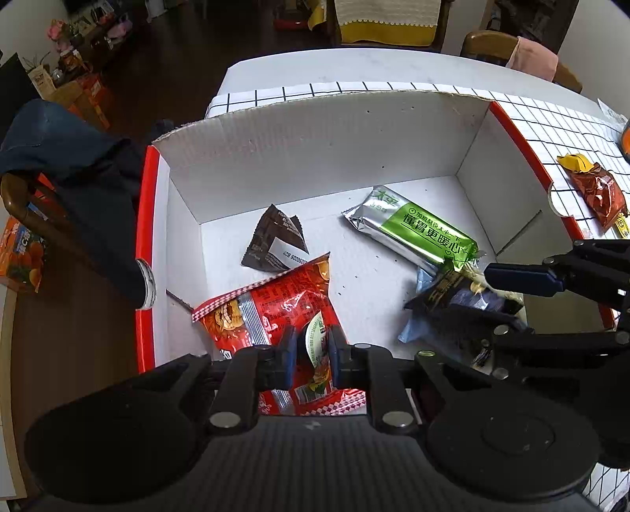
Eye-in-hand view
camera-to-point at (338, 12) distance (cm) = 128
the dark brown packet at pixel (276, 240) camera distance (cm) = 22
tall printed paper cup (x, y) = tall printed paper cup not found
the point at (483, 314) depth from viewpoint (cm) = 14
